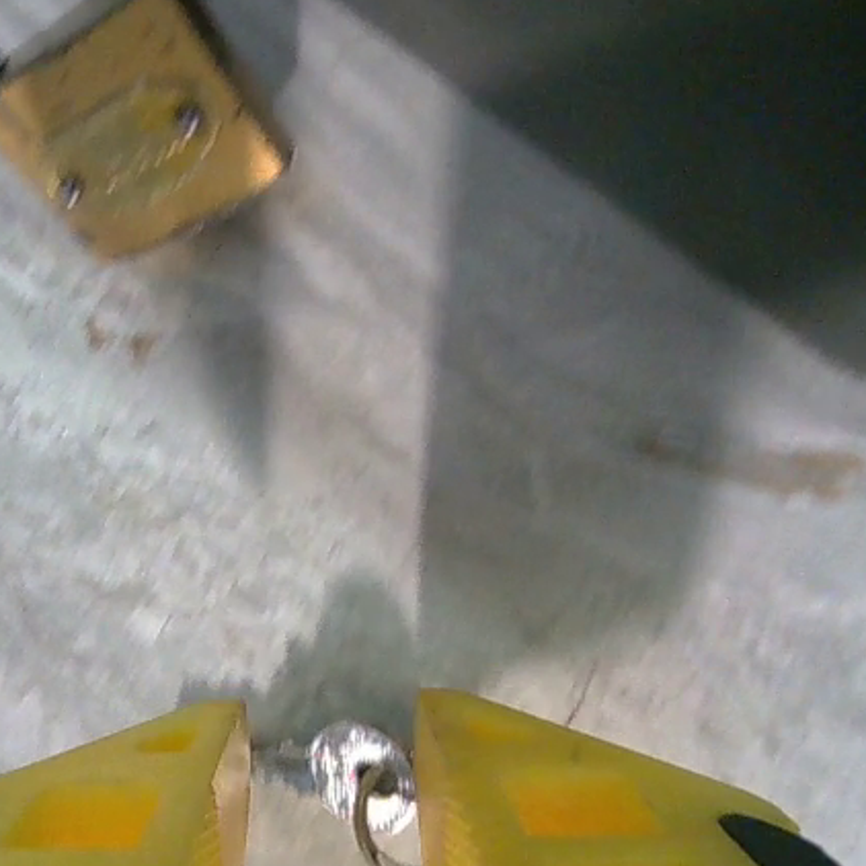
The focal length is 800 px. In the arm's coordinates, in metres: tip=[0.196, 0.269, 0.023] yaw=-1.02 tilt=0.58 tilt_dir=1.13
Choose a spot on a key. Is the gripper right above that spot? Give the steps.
Key: at (360, 778)
Where the gripper would land: (357, 705)
Gap right in the image ≈ 0.000 m
Gap up in the image ≈ -0.009 m
Image right, in the arm's axes = (cos(yaw), sin(yaw)) = (cos(-1.02), sin(-1.02)) = (0.523, -0.852)
Image up, in the arm's axes = (-sin(yaw), cos(yaw)) = (0.852, 0.523)
Move = gap right × image right + gap up × image up = 0.000 × (0.523, -0.852) + (-0.009) × (0.852, 0.523) = (-0.008, -0.005) m
Goal = tip + move = (0.196, 0.269) + (-0.008, -0.005) = (0.188, 0.264) m
Length of the move = √((-0.008)² + (-0.005)²) = 0.009 m
Lined up (within 0.02 m)? 0.009 < 0.02, so yes
